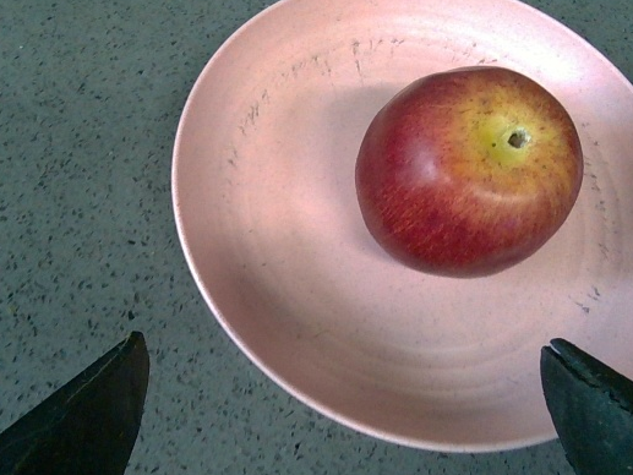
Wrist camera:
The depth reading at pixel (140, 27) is 26 centimeters.
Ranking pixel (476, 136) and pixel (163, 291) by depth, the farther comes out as pixel (163, 291).
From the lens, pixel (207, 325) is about 20 centimeters away.
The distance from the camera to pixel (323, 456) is 18 centimeters.
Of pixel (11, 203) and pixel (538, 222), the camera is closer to pixel (538, 222).
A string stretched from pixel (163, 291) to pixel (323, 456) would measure 9 centimeters.
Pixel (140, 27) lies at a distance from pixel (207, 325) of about 17 centimeters.
